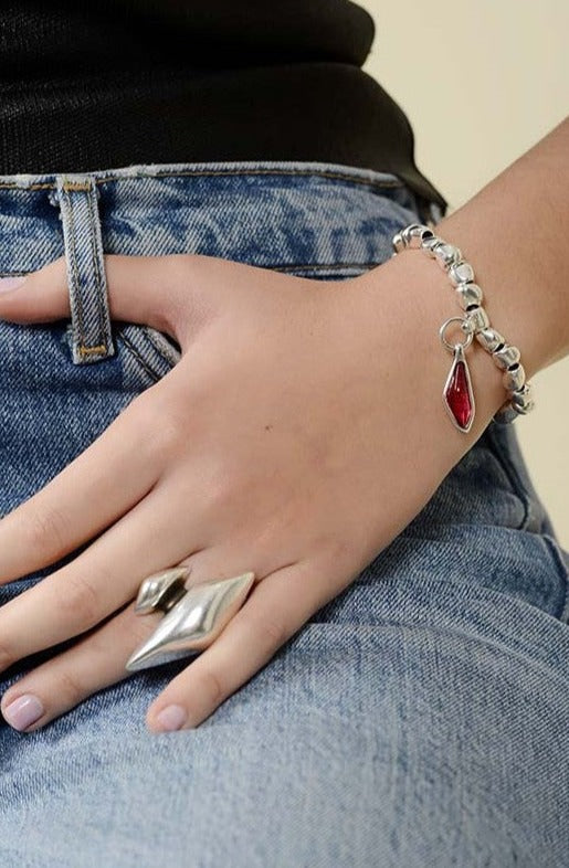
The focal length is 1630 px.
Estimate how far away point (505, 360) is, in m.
0.455
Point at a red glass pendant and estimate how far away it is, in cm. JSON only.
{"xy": [460, 392], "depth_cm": 45.0}
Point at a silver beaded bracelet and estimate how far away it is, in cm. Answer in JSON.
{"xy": [470, 329], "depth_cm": 45.2}
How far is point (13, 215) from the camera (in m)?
0.440
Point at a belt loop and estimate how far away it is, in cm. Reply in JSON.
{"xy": [84, 268], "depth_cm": 43.7}
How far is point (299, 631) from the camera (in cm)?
43.5
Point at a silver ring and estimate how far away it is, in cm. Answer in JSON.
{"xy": [185, 614], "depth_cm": 41.9}
